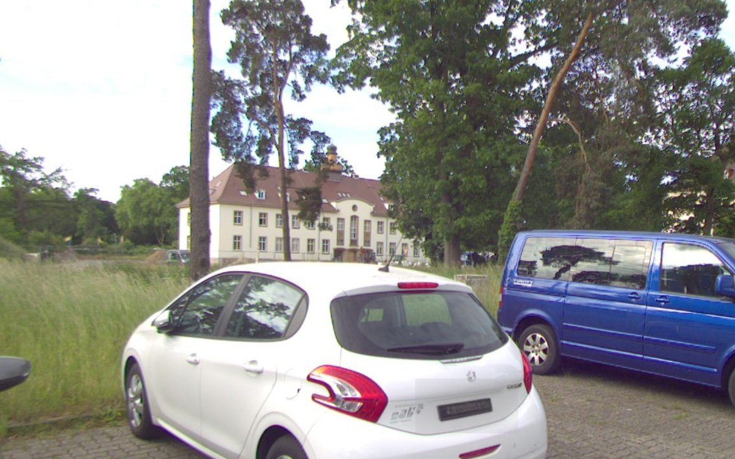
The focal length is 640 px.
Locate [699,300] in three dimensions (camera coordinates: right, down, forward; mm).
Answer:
(3679, 752, 6704)

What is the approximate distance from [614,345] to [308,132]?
1769 inches

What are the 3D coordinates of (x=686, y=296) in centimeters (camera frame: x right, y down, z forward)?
(360, 72, 684)

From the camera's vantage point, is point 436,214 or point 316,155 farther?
point 316,155

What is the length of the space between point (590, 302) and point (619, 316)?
1.52ft

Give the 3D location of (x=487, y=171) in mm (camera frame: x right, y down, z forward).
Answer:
(7821, -3668, 41251)

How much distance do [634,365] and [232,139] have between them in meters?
47.5

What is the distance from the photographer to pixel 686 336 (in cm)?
679

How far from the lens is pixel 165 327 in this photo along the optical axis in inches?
193

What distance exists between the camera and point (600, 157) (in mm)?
35727

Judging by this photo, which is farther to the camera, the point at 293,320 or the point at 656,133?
the point at 656,133

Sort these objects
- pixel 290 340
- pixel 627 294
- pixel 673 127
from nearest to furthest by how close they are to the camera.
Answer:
1. pixel 290 340
2. pixel 627 294
3. pixel 673 127

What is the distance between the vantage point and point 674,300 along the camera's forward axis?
6.96 m

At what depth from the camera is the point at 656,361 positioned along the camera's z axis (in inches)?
278

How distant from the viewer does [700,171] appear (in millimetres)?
41547

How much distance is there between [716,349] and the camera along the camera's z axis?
6.49 m

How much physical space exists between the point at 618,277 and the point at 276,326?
211 inches

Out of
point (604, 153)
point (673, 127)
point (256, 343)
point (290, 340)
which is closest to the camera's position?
point (290, 340)

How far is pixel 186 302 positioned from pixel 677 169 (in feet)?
146

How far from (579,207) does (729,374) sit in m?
30.5

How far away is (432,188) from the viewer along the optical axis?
141ft

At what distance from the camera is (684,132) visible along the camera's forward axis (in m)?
44.8

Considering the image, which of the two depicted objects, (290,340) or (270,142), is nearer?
(290,340)
